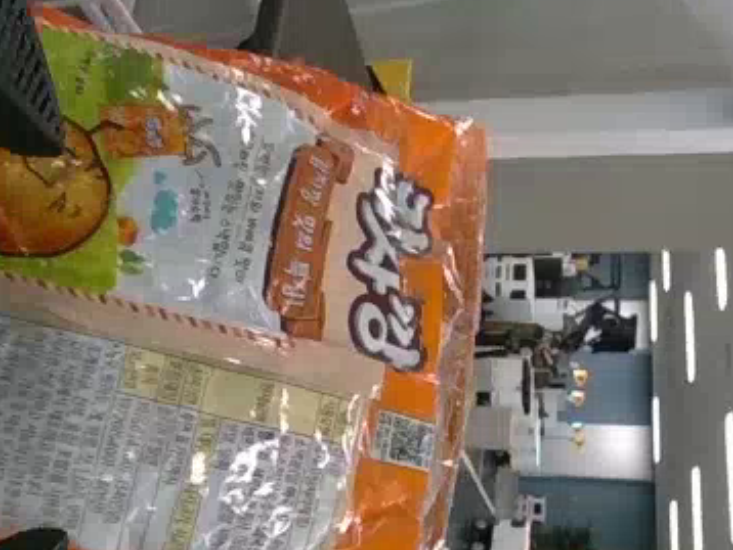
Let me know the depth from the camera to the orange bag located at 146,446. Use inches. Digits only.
7.3
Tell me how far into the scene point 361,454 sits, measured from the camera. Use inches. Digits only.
7.8
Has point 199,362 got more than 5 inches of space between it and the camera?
yes
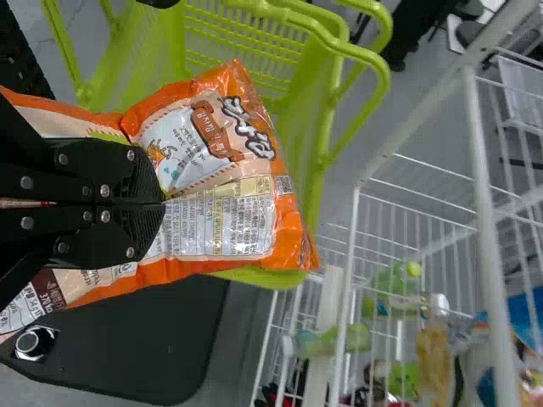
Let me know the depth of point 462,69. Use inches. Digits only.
13.9
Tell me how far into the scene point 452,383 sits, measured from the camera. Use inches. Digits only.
15.9
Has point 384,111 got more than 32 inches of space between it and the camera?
yes
